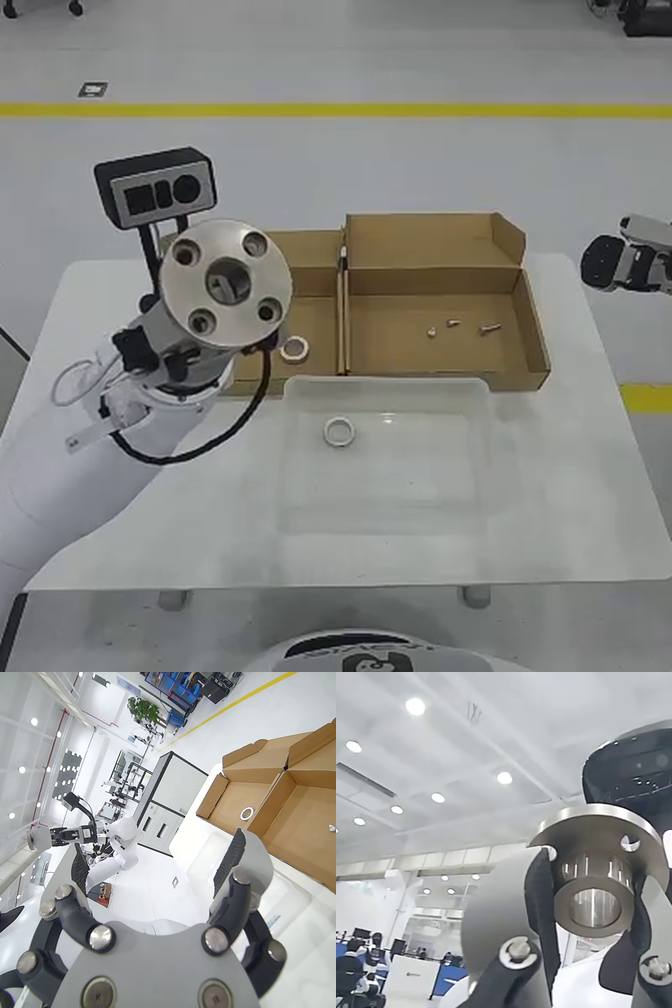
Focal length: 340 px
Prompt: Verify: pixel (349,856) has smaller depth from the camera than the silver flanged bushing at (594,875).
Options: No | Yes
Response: No

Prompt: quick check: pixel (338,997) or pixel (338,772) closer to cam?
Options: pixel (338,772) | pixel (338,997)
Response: pixel (338,997)

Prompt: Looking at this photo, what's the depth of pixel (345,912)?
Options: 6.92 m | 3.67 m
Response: 6.92 m

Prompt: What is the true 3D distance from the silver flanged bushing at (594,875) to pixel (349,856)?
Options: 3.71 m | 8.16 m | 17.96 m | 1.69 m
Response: 8.16 m

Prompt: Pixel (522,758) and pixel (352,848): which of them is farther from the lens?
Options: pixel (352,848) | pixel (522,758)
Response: pixel (352,848)

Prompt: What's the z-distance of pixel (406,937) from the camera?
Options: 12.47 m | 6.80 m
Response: 6.80 m

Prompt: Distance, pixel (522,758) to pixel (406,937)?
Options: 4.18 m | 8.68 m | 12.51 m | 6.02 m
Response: 4.18 m

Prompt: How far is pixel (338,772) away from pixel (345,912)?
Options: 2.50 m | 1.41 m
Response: 2.50 m

